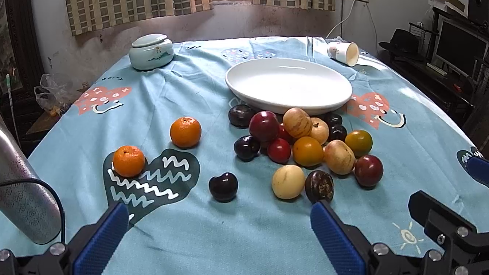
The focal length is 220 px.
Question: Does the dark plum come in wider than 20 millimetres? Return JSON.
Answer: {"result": true}

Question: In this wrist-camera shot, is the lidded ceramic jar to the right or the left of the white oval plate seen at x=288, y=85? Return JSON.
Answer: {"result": "left"}

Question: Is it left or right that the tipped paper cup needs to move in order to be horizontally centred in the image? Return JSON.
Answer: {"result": "left"}

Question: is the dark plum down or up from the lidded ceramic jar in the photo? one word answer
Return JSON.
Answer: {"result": "down"}

